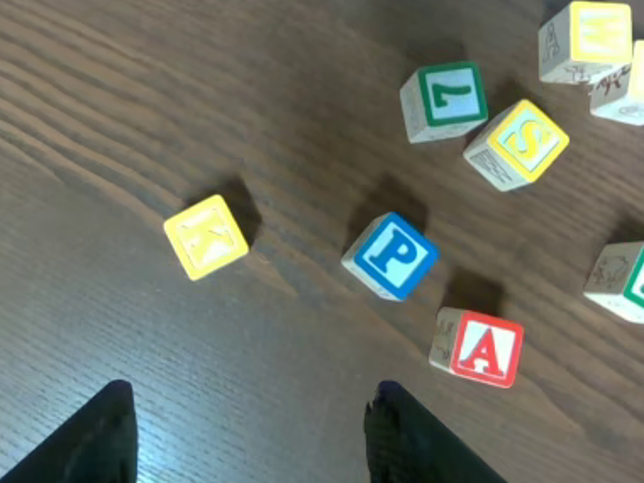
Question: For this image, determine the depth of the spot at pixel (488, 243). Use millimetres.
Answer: 297 millimetres

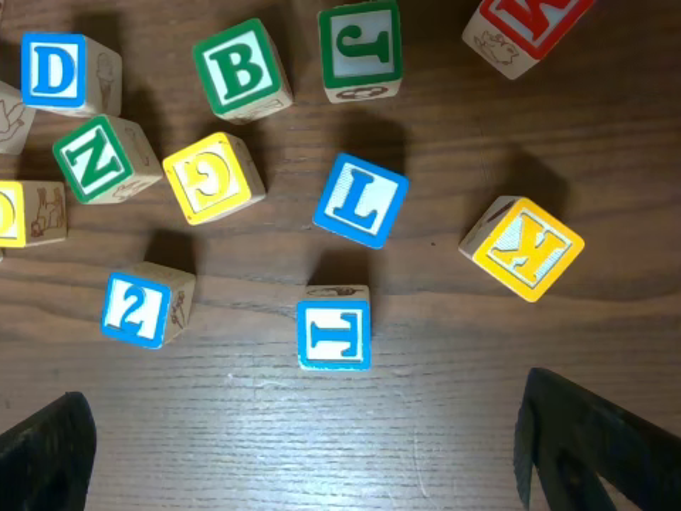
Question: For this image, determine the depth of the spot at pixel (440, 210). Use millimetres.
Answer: 211 millimetres

